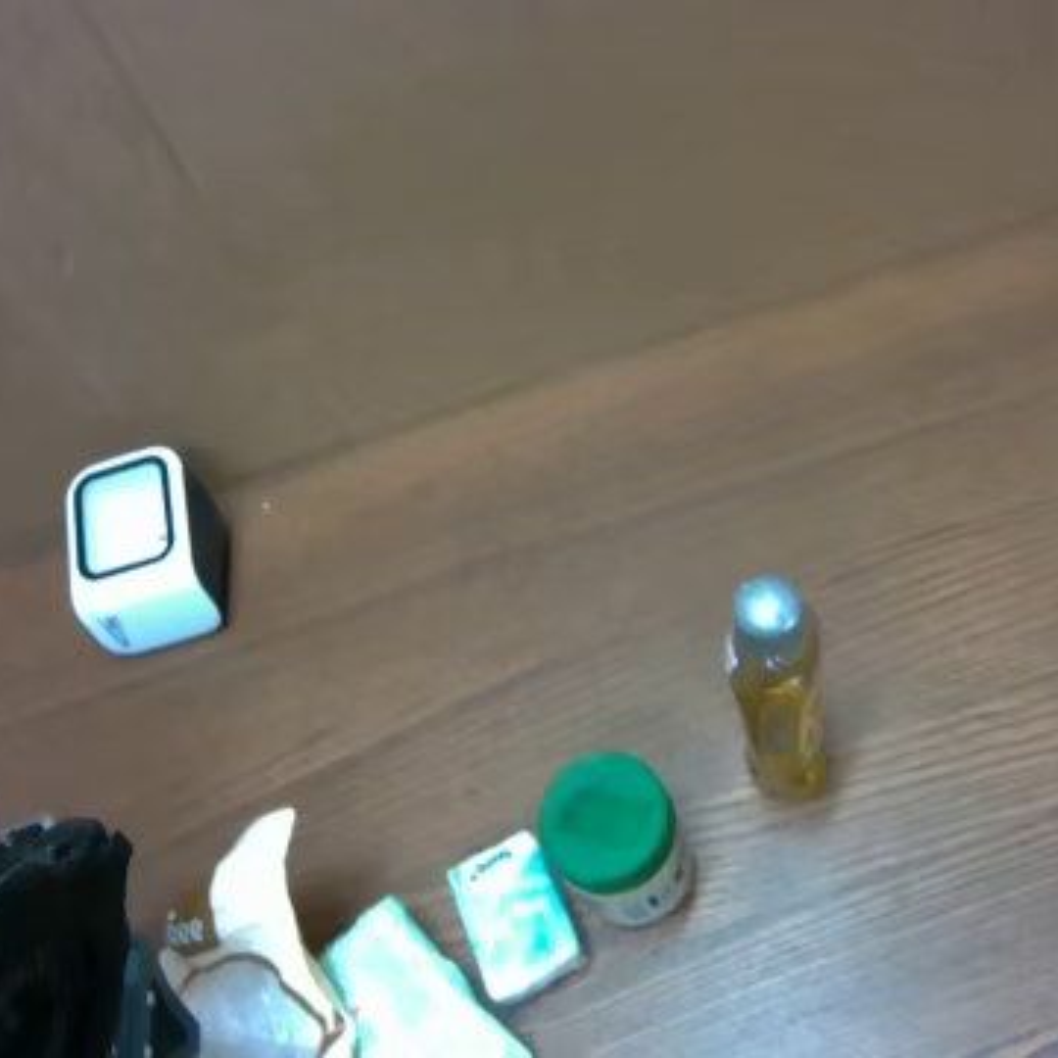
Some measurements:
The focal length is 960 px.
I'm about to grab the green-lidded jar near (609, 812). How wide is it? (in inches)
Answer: ~2.5in
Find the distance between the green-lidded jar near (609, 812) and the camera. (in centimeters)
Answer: ~46.6cm
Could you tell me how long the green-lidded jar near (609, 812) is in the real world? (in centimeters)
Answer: ~9.0cm
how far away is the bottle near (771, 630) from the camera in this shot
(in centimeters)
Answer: ~41.8cm
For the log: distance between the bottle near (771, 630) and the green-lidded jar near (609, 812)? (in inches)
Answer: ~5.0in
